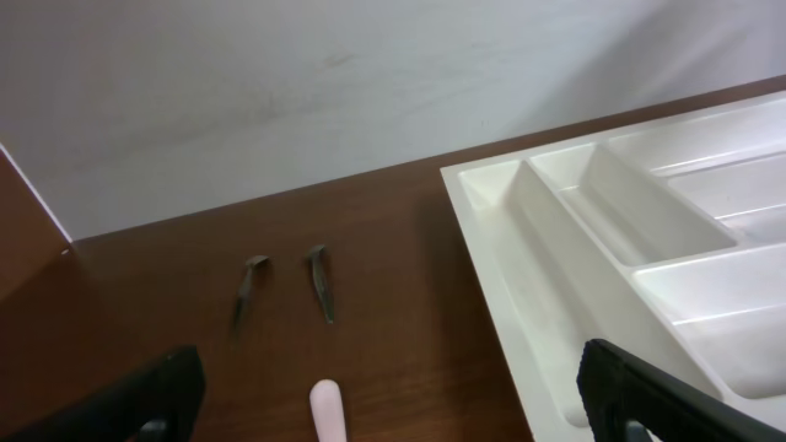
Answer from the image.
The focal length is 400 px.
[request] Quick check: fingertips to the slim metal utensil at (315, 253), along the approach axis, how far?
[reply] 32.1 centimetres
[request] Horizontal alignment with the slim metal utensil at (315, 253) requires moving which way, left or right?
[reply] left
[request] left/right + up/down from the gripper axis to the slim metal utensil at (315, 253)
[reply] left: 9.1 centimetres, down: 16.0 centimetres
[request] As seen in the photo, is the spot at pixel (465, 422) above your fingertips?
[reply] no
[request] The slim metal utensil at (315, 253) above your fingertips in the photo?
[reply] yes
